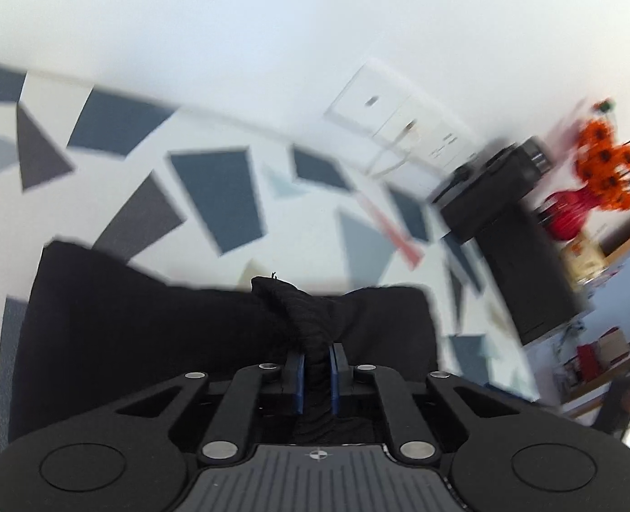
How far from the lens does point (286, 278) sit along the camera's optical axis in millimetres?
303

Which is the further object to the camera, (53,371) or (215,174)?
(215,174)

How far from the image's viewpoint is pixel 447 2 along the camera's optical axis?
314mm

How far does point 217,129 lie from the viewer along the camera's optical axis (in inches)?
14.77

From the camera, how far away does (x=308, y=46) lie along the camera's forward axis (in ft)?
1.135

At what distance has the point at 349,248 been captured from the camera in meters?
0.385

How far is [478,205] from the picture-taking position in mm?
556

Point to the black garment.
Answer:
(144,329)

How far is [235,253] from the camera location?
0.287m

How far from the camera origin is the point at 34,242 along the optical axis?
0.178 meters

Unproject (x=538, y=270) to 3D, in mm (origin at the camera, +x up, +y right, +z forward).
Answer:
(-24, 430, 550)

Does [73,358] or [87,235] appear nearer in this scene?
[73,358]

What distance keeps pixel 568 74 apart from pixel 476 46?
240mm

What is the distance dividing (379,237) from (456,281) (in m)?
0.172

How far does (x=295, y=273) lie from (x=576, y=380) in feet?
13.673

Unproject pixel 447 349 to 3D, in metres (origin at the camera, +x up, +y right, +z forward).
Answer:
(-0.115, 0.165, 0.388)

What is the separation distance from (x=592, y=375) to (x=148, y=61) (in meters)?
4.307

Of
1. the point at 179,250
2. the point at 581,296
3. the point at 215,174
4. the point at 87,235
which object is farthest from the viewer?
the point at 581,296
